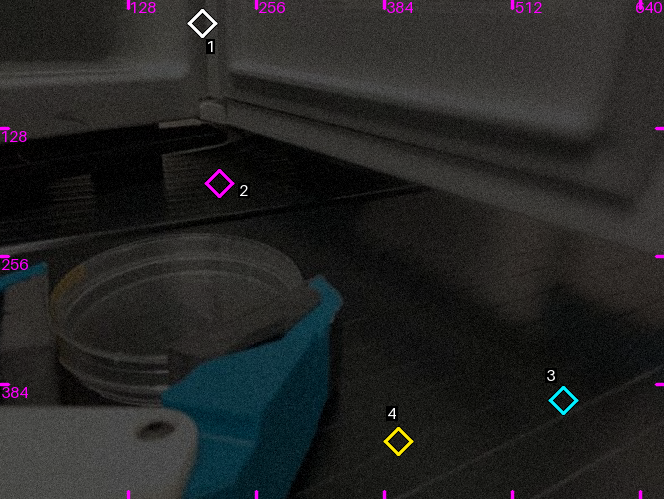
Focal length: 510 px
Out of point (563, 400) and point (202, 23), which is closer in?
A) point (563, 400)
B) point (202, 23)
A
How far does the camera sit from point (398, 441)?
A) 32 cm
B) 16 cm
B
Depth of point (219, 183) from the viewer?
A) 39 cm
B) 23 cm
A
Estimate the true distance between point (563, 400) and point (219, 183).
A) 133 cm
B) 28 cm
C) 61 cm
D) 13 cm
B
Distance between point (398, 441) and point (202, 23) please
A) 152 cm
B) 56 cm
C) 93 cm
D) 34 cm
D
